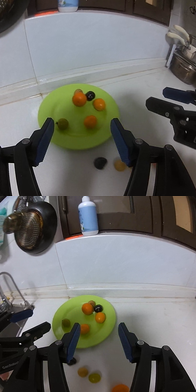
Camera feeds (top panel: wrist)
Jaw opening for the green fruit near (62, 123)? [metres] 0.030
